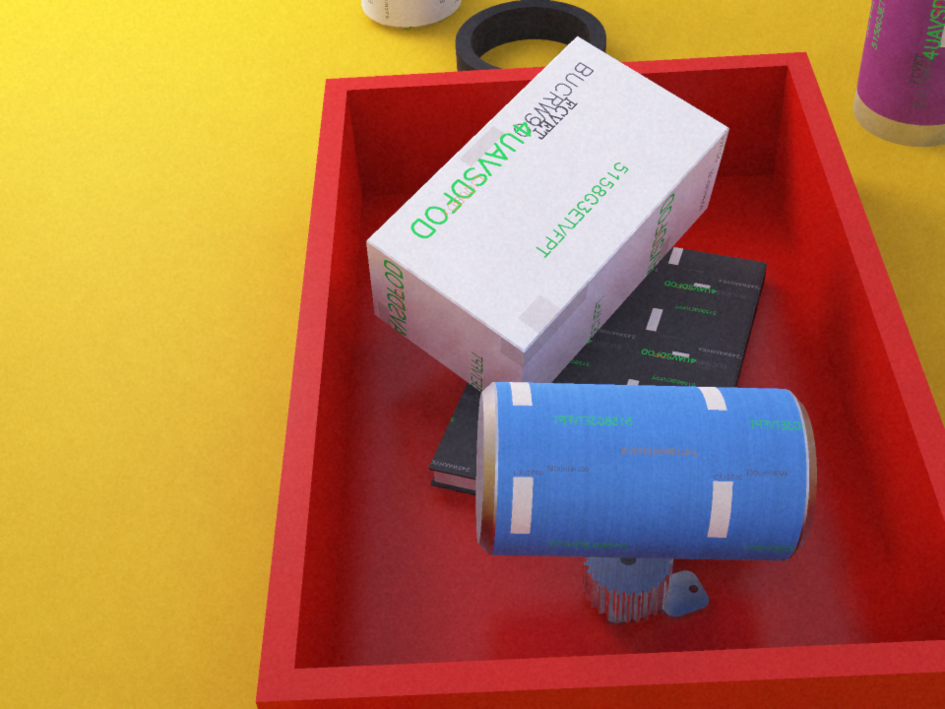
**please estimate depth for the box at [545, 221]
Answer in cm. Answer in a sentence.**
The distance from the camera to the box at [545, 221] is 58.4 centimeters.

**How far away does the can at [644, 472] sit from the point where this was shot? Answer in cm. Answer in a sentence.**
In this image, the depth of the can at [644, 472] is roughly 47.3 centimeters.

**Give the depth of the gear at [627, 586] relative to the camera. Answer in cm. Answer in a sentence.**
Relative to the camera, the gear at [627, 586] sits at a depth of 52.7 centimeters.

